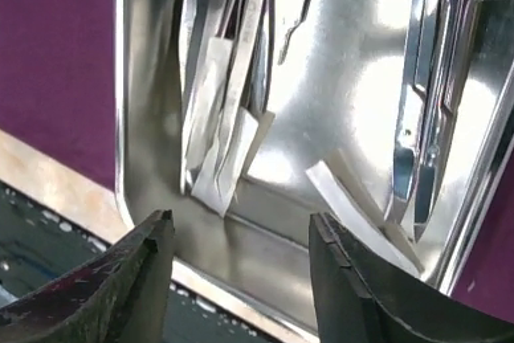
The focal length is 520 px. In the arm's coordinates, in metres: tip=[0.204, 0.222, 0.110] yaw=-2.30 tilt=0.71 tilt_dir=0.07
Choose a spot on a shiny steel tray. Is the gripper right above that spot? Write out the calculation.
Shiny steel tray: at (337, 86)
Where the gripper would land: (357, 120)
Error right in the picture ~ -0.011 m
Error up in the picture ~ 0.013 m
Picture right, in the arm's axes = (cos(yaw), sin(yaw)) = (cos(-2.30), sin(-2.30)) = (-0.666, -0.746)
Picture up, in the arm's axes = (-sin(yaw), cos(yaw)) = (0.746, -0.666)
Move = error right * picture right + error up * picture up = -0.011 * (-0.666, -0.746) + 0.013 * (0.746, -0.666) = (0.017, 0.000) m
New position = tip + move = (0.204, 0.222) + (0.017, 0.000) = (0.221, 0.222) m
Distance to move = sqrt(0.017**2 + 0.000**2) = 0.017 m
Lined up (within 0.02 m)? 0.017 < 0.02, so yes
